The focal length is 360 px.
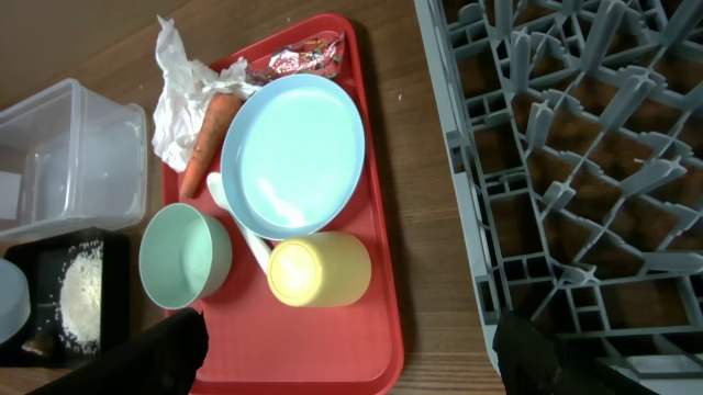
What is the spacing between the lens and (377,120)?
0.372m

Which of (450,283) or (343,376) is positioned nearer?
(450,283)

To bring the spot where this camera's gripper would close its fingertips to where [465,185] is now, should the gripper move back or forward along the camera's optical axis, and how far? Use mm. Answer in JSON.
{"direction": "forward", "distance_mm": 132}

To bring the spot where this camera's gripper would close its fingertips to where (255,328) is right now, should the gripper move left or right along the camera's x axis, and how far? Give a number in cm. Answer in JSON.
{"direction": "left", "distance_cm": 10.4}

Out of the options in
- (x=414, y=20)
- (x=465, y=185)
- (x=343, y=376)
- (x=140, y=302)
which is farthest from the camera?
(x=140, y=302)

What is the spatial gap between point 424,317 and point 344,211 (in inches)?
5.10

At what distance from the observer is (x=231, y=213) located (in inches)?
16.22

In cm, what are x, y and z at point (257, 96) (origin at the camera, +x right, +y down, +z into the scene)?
(-10.6, -11.9, 41.8)

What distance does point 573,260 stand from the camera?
26.8 cm

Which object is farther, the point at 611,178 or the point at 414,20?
the point at 414,20

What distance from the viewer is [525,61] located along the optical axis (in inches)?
10.11

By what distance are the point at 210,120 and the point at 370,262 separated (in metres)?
0.255

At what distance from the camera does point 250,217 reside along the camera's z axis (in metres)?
0.408

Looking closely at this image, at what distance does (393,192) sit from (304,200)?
0.328 ft

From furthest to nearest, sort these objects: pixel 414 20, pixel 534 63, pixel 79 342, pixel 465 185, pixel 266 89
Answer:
1. pixel 79 342
2. pixel 266 89
3. pixel 414 20
4. pixel 534 63
5. pixel 465 185

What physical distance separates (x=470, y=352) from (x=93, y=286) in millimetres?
529

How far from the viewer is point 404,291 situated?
13.22 inches

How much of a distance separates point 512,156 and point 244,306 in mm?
324

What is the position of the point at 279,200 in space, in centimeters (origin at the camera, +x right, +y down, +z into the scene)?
(-7.8, 0.4, 40.5)

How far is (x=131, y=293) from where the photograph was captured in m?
0.495

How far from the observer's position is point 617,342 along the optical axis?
24.6 cm

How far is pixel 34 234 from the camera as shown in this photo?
498 millimetres

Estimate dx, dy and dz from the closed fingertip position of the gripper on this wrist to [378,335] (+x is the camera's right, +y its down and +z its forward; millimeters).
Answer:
(29, 97, 244)

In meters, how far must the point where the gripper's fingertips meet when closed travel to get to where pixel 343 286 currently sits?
0.224

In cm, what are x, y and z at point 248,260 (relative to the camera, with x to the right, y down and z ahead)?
(-11.5, 7.4, 41.4)

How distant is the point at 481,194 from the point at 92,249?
56.3cm

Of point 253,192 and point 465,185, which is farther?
point 253,192
